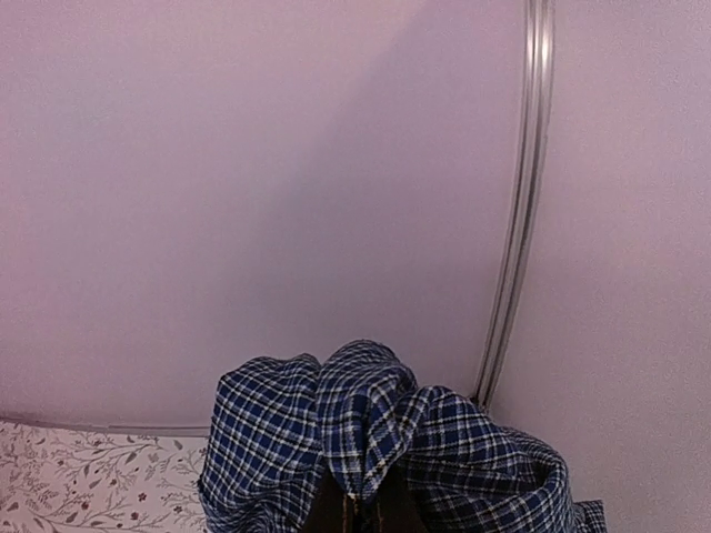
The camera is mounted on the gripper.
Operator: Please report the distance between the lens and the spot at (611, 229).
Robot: I'd estimate 38.3cm.
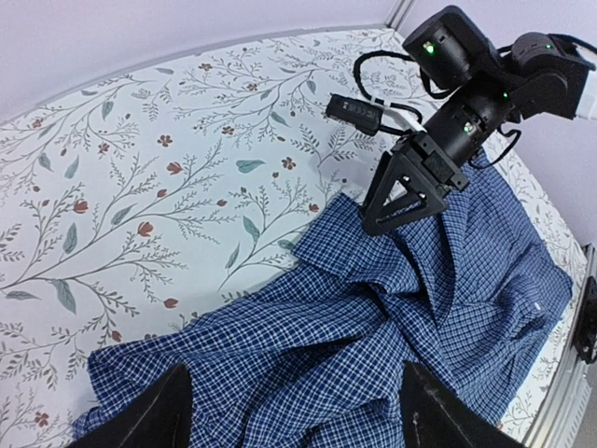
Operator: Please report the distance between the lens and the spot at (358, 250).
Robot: I'd estimate 30.7cm.
